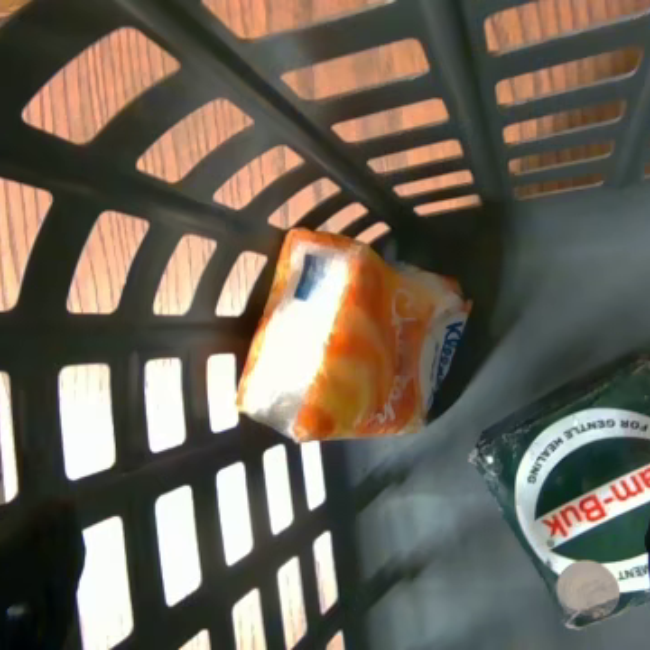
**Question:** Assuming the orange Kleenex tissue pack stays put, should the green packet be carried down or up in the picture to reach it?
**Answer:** Up.

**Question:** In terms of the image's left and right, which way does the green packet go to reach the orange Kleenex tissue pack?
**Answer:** Left.

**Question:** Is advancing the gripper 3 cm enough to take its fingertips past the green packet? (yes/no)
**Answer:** No.

